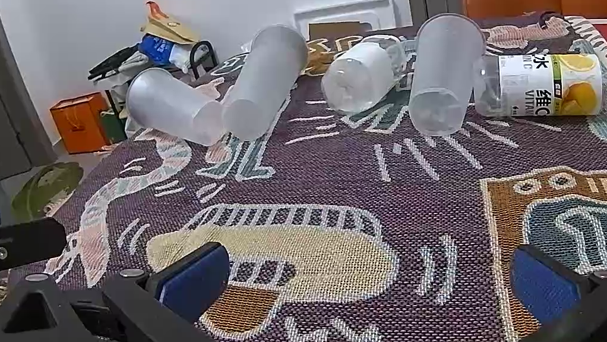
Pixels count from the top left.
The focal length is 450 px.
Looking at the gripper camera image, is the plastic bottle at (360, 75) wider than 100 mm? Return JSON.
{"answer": false}
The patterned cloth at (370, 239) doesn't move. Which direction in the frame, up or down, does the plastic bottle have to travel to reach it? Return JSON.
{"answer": "down"}
